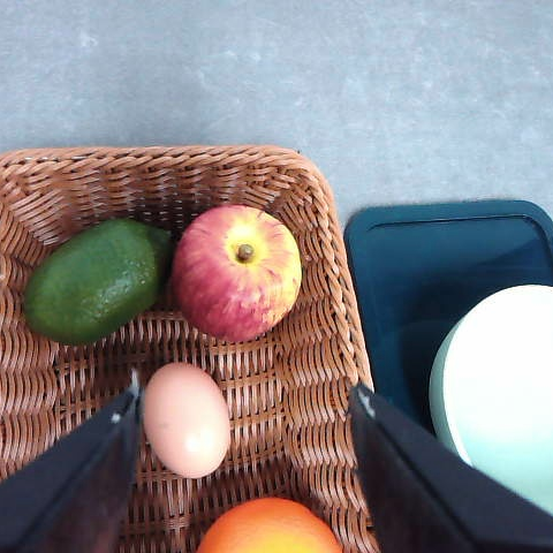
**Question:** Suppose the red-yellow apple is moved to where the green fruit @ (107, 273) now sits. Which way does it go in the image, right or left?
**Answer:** left

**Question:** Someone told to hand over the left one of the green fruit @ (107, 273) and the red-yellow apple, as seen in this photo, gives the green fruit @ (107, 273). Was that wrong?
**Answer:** no

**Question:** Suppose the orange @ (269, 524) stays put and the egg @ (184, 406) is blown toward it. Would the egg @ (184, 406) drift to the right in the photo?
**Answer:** yes

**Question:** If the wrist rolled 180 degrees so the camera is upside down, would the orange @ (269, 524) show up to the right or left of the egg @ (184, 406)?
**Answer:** left

